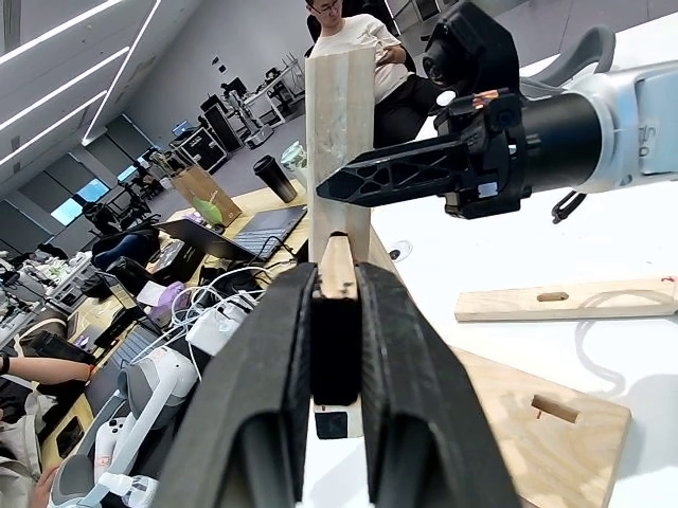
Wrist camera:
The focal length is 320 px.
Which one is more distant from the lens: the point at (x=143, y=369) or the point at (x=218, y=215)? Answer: The point at (x=218, y=215).
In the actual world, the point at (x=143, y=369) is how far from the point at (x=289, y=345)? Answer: 67.5 centimeters.
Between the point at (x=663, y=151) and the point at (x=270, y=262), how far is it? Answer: 83.1 centimeters.
